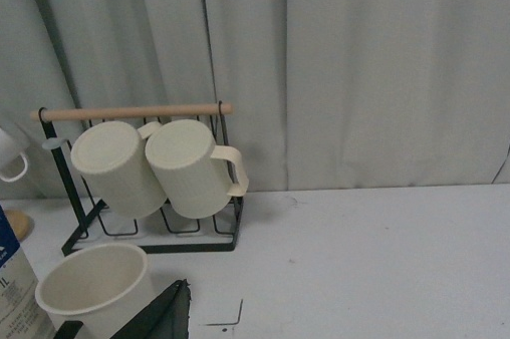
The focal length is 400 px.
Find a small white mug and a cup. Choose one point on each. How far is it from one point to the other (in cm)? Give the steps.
Small white mug: pixel (98, 287), depth ≈ 39.9 cm
Cup: pixel (186, 157), depth ≈ 42.5 cm
Difference across the image ≈ 15.5 cm
Depth difference = 42.5 − 39.9 = 2.6 cm
Distance = √(difference across the image² + depth difference²) = √(15.5² + 2.6²) = 15.7 cm
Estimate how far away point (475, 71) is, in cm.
53.4
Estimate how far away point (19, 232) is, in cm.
55.4
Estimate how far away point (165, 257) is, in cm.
51.6
